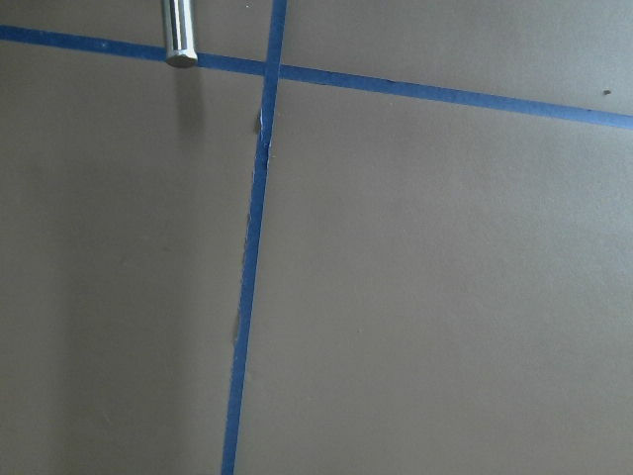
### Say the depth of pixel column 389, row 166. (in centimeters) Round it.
~35 cm

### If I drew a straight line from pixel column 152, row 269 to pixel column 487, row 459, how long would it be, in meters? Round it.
~0.31 m

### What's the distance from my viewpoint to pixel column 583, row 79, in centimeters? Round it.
~35 cm

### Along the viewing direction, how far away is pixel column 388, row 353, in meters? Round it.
~0.36 m

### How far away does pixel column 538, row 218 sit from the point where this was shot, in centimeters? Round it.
~36 cm

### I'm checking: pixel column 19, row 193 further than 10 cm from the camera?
Yes

